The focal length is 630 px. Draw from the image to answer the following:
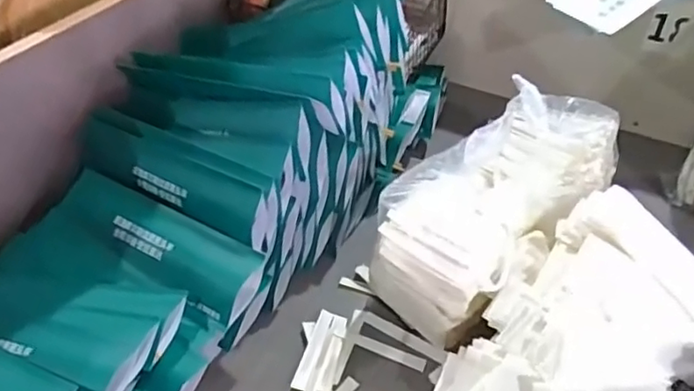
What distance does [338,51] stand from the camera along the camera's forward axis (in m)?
0.637

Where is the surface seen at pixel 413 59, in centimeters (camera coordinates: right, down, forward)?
(8.9, -18.3, 83.8)

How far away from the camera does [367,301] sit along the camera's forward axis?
636 mm

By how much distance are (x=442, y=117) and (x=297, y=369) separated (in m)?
0.480

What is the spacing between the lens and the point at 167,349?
0.518 metres

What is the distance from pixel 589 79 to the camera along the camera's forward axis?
2.724ft

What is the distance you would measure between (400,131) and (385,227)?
247mm

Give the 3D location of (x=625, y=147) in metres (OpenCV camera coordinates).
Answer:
(0.362, -0.062, 0.813)

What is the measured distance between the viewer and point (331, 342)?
1.957ft

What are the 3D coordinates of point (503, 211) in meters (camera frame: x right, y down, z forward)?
(0.143, 0.015, 0.572)

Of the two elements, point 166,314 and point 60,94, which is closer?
point 166,314

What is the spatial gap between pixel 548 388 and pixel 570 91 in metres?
0.506

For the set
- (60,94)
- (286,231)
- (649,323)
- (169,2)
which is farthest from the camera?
(169,2)

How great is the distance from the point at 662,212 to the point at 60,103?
0.695 m

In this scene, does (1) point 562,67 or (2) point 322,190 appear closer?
(2) point 322,190

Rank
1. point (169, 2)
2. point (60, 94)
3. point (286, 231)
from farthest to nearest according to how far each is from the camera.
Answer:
point (169, 2) > point (60, 94) > point (286, 231)

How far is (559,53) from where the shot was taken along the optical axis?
2.746 ft

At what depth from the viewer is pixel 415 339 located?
0.601 m

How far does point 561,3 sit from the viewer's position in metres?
0.720

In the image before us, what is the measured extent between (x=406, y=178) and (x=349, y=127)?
12.2 centimetres

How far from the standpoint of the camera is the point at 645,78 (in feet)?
2.582

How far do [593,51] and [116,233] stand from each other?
2.046 feet

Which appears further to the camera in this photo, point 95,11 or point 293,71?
point 95,11
